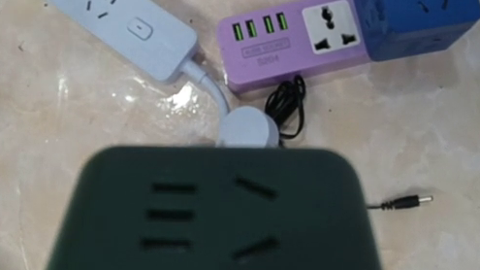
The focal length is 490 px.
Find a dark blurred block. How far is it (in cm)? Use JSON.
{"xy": [213, 237], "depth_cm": 7.5}
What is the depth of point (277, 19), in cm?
33.6
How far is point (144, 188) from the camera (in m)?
0.086
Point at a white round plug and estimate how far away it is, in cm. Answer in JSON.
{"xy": [247, 129], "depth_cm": 30.6}
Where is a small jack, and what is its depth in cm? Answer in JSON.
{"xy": [407, 202], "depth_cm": 32.7}
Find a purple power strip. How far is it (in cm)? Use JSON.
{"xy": [297, 44], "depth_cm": 33.1}
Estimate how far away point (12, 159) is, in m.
0.363
